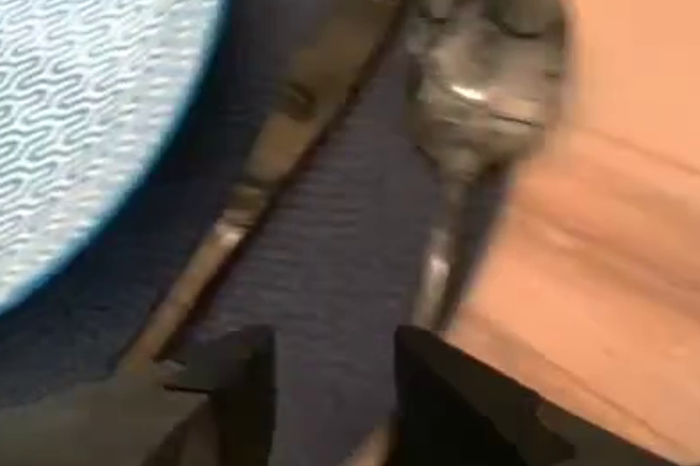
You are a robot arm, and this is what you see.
[request] remaining fingertip advance to the knife at [333, 63]?
[reply] approx. 7.3 cm
[request] how far up or down should you move the gripper, in its own frame, to line up on the knife at [333, 63]?
[reply] up 4.9 cm
